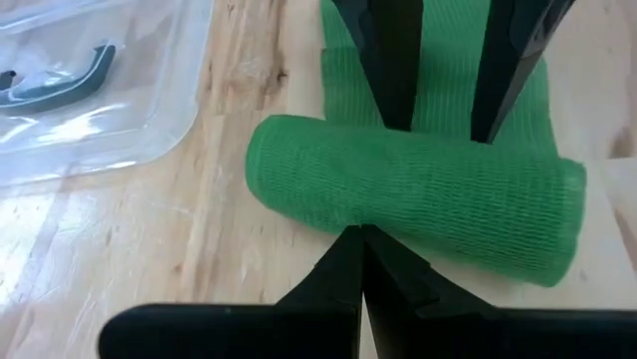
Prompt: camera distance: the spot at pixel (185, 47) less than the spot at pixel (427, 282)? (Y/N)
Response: N

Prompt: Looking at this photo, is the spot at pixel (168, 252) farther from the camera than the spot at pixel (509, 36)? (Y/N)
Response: Y

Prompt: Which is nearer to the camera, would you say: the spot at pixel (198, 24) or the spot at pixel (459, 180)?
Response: spot at pixel (459, 180)

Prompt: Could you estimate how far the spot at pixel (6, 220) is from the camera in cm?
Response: 19.3

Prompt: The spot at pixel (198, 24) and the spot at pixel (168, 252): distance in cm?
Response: 16.4

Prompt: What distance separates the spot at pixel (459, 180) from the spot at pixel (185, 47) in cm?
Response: 20.4

